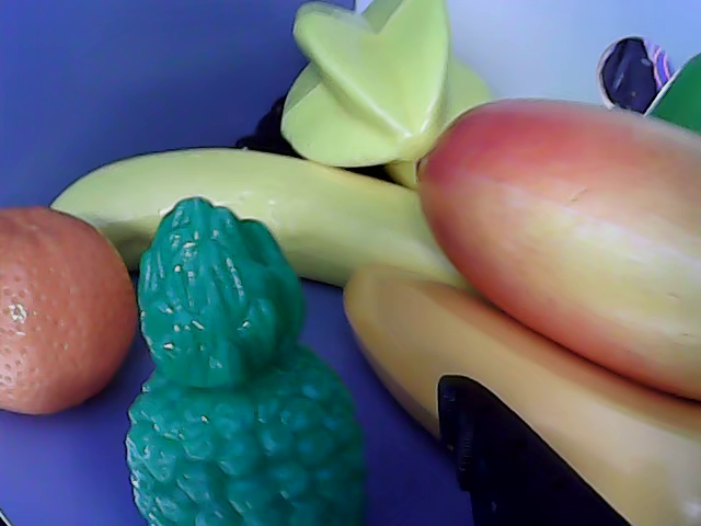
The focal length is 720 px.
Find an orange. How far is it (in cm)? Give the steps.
Location: (55, 311)
Edges: (68, 217), (68, 407)
Size in the image = 407 - 217 = 190 px
True size: about 4.5 cm
Distance = focal length * true size / size in the image = 720 * 4.5 / 190 = 17.1 cm
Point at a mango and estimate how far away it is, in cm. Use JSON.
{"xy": [570, 231], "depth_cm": 13.5}
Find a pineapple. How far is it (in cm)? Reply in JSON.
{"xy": [236, 384], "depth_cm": 10.7}
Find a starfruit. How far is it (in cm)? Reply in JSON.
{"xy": [372, 81], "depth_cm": 21.5}
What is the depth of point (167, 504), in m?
0.108
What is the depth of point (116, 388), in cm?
17.9
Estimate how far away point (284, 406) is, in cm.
11.1
